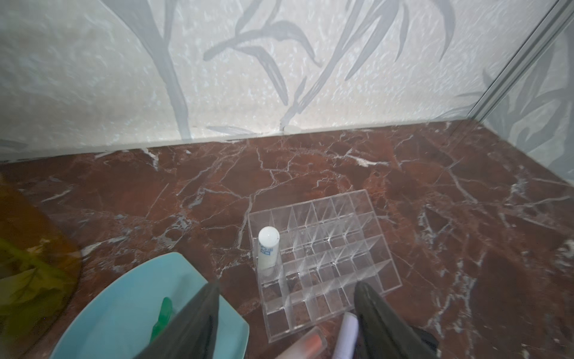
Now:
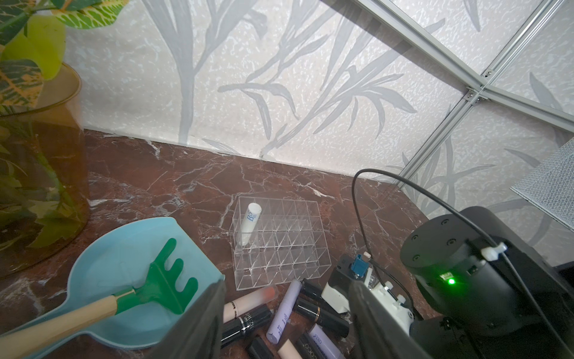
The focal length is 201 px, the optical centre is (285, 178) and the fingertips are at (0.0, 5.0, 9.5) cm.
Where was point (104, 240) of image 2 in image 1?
[93, 308]
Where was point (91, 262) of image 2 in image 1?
[80, 342]
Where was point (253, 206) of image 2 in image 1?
[266, 235]
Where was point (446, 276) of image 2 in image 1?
out of view
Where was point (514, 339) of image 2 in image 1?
out of view
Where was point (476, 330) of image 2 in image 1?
out of view
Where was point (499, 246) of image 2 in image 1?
out of view
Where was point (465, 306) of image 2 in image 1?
out of view
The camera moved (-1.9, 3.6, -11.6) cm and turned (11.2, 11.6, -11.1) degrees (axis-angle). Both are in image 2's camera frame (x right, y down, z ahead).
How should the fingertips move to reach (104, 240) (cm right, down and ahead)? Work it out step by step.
Match in image 1: (93, 308)
Lens distortion: small
Corrected for the turn = (93, 308) rotated by (-11.2, -11.6, 11.1) degrees = (-99, 361)
Parallax in x = -99 - 104 = -203 px
Pixels from centre = -99 - 285 = -384 px
Depth = (focal length · move right - pixels from centre · move ahead) / parallax = (201 · (-1.9) - (-384) · (-11.6)) / (-203) = (-381.9 - 4454.4) / (-203) = -4836.3 / (-203) = 23.8 cm
Right of the camera ≈ -21.5 cm
Down from the camera ≈ 6.9 cm
From the fingertips = (right, down, depth) - fingertips = (-21.5, 6.9, 23.8) - (0.0, 5.0, 9.5) = (-21.5, 1.9, 14.3) cm
Between the fingers? no
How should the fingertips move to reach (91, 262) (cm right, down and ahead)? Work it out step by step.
Match in image 1: (80, 342)
Lens distortion: small
Corrected for the turn = (80, 342) rotated by (-11.2, -11.6, 11.1) degrees = (-159, 425)
Parallax in x = -159 - 91 = -250 px
Pixels from centre = -159 - 285 = -444 px
Depth = (focal length · move right - pixels from centre · move ahead) / parallax = (201 · (-1.9) - (-444) · (-11.6)) / (-250) = (-381.9 - 5150.4) / (-250) = -5532.3 / (-250) = 22.1 cm
Right of the camera ≈ -21.5 cm
Down from the camera ≈ 8.6 cm
From the fingertips = (right, down, depth) - fingertips = (-21.5, 8.6, 22.1) - (0.0, 5.0, 9.5) = (-21.5, 3.6, 12.6) cm
Between the fingers? no
